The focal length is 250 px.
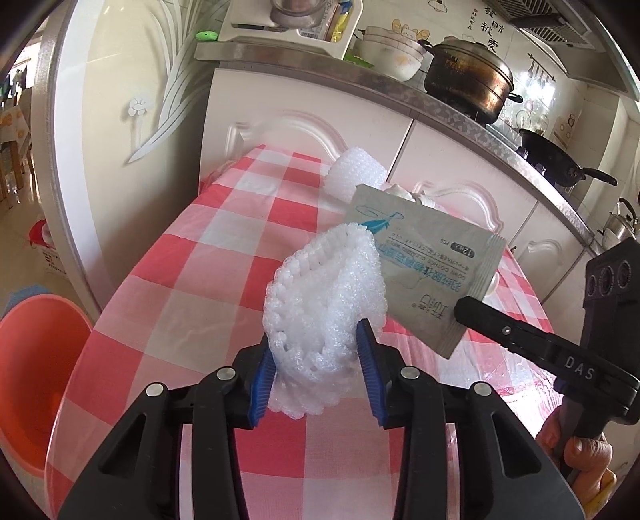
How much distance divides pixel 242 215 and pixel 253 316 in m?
0.127

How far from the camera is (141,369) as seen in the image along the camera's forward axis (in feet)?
0.372

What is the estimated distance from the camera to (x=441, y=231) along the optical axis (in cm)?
16.0

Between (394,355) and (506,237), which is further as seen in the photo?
(506,237)

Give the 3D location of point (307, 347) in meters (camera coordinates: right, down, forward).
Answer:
(-0.005, 0.028, 0.081)

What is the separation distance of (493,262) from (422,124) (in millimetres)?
383

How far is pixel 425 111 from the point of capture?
1.164 ft

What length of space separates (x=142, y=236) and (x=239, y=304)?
464 mm

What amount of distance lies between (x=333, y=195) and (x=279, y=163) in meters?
0.128

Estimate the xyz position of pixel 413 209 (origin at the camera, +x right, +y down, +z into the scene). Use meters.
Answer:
(0.067, -0.041, 0.170)

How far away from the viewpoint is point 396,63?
0.326 metres

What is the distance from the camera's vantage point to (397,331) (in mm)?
199

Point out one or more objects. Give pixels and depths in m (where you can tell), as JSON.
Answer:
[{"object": "red-checked table", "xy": [192, 280], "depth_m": 0.176}, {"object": "orange bucket", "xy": [36, 368]}, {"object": "white foam fruit net", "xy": [324, 296]}, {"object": "sachet", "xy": [424, 256], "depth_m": 0.163}]

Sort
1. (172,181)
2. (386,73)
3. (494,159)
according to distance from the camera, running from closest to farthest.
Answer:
(386,73) → (494,159) → (172,181)

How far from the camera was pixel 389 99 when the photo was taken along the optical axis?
0.359 metres

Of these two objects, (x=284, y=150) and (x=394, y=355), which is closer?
(x=394, y=355)

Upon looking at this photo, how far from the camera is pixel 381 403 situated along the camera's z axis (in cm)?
6.5

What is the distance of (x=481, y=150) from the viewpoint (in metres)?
0.395
